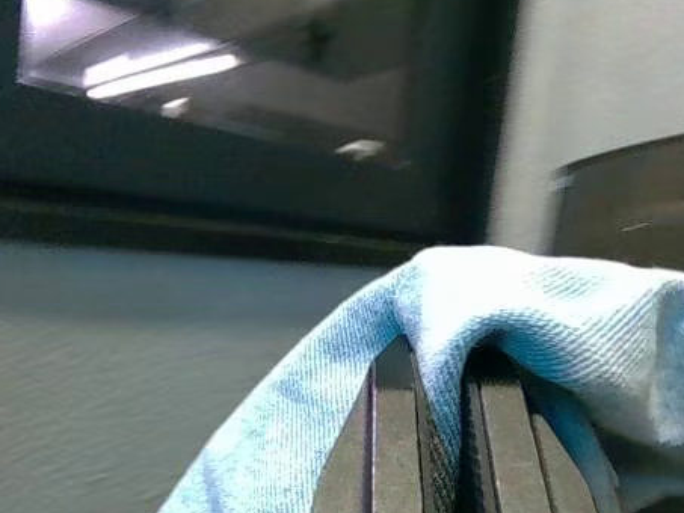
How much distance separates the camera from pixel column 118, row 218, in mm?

449 mm

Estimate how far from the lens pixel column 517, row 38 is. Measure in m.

0.731 m

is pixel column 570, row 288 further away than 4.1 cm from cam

yep

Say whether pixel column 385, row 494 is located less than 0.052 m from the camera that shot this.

nope

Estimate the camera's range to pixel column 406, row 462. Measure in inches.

2.9 in

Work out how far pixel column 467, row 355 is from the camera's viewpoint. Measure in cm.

8.5 cm

